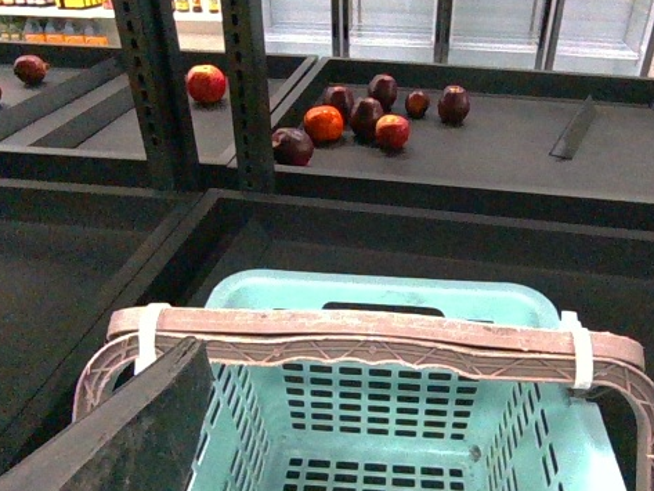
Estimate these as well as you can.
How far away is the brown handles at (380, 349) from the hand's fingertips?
17 centimetres.

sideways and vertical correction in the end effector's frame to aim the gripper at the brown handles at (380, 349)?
Left by 1 centimetre; down by 11 centimetres.

